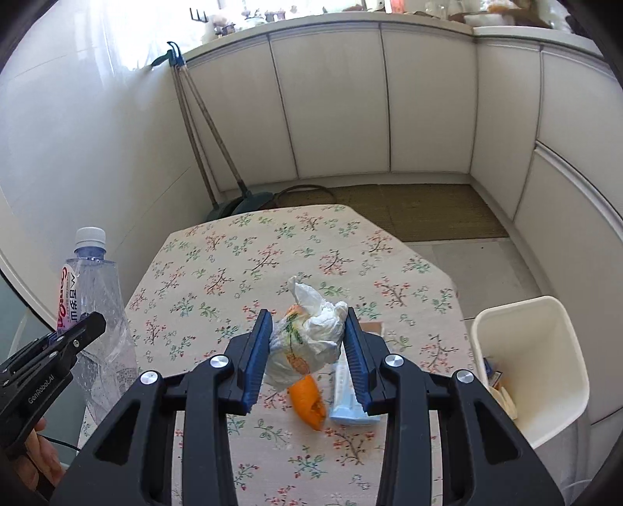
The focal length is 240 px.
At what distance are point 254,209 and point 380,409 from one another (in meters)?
0.869

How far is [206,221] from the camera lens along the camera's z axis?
0.921 metres

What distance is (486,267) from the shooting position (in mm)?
621

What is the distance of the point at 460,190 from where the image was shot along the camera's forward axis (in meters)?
0.928

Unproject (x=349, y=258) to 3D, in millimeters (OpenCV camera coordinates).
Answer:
(71, 1, 395)

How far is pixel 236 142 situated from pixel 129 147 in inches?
18.63

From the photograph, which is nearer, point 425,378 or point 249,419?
point 425,378

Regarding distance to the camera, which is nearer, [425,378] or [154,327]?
[425,378]

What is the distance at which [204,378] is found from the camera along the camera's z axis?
65 millimetres

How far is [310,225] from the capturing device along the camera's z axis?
461 millimetres

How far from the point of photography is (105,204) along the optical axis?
1.522 feet

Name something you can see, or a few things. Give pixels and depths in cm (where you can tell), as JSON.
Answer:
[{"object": "white bin", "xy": [545, 370]}, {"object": "table", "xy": [234, 265], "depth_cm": 41.7}, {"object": "light blue wrapper", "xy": [347, 401], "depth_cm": 21.5}, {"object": "orange peel", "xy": [308, 401], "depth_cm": 22.0}, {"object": "crumpled white tissue wad", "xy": [312, 339], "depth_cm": 10.6}, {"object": "mat", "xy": [428, 210], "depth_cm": 86.1}]

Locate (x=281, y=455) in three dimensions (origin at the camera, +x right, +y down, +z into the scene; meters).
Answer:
(-0.029, 0.221, 0.198)

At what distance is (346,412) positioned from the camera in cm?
20.4

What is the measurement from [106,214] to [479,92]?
1.352 metres

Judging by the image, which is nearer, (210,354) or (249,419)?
(249,419)

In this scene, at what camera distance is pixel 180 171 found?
30.64 inches

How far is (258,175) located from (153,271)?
69.1 cm
